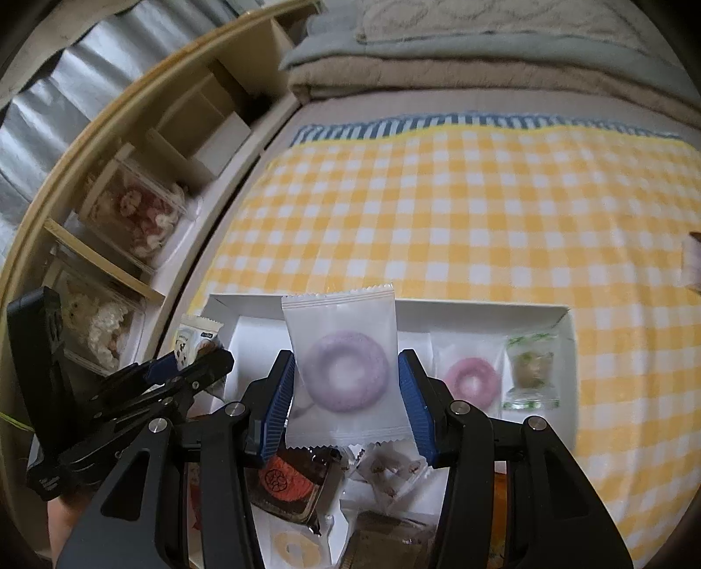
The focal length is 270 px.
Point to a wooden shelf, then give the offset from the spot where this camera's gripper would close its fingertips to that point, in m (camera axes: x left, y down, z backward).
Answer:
[132,145], offset (0.398, -0.302, -0.206)

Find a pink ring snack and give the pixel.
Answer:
(471,379)

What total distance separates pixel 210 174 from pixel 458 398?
1.901ft

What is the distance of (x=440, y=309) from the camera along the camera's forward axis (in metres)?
0.172

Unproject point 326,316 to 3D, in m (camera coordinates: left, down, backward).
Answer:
(0.008, 0.014, -0.125)

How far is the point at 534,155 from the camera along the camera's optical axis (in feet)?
0.758

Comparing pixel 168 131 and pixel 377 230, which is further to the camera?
pixel 168 131

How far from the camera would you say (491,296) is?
0.656 ft

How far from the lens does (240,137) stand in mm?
529

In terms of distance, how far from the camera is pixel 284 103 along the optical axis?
0.583 m

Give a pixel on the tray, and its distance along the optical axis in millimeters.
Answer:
(482, 309), 159 millimeters

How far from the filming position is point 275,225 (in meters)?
0.332

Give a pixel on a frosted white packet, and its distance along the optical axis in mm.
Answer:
(344,368), 116 mm

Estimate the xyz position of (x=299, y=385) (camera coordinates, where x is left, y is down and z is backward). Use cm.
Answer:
(2.0, 4.4, -11.5)

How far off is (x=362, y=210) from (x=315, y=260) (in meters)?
0.077

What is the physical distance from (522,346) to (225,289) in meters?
0.316

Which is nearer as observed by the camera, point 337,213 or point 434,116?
point 337,213

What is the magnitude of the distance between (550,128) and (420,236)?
251mm

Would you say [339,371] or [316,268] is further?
[316,268]

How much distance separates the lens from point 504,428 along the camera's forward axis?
66mm

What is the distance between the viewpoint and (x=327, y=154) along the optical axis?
35.9 centimetres
